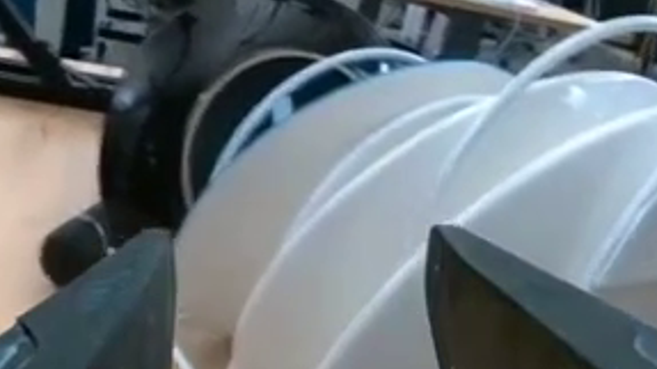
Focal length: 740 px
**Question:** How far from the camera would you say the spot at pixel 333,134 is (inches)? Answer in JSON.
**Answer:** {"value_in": 12.3}

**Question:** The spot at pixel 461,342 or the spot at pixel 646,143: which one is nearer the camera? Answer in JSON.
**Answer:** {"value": "spot at pixel 461,342"}

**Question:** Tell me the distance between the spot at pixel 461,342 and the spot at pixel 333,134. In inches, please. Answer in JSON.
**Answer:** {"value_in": 8.5}

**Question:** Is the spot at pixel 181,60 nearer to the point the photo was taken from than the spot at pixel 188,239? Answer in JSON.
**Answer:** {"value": false}

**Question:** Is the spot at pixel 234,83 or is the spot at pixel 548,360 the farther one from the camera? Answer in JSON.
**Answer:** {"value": "spot at pixel 234,83"}

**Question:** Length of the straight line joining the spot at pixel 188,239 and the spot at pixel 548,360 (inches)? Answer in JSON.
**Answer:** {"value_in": 10.6}

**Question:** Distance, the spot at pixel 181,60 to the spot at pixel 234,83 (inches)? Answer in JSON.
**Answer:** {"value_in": 1.4}

